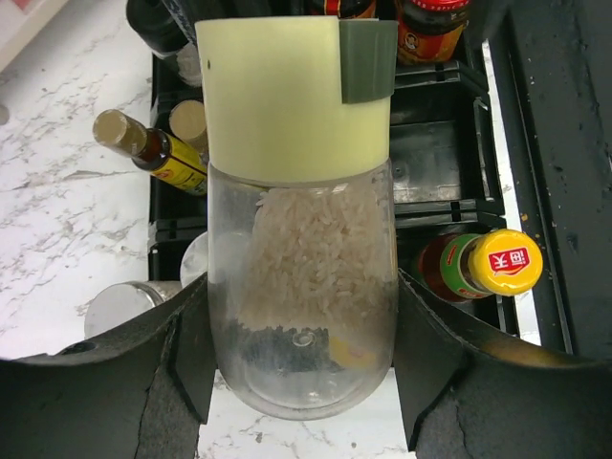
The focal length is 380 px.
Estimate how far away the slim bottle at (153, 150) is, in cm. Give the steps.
True size ~ 3.6 cm
Edges: (143, 169), (164, 132)
Size in the image = sqrt((164 - 143)**2 + (169 - 132)**2) = 43 px
Depth = focal length * true size / size in the image = 380 * 3.6 / 43 = 31.8 cm
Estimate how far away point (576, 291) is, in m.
0.35
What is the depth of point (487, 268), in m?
0.18
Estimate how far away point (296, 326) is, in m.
0.10
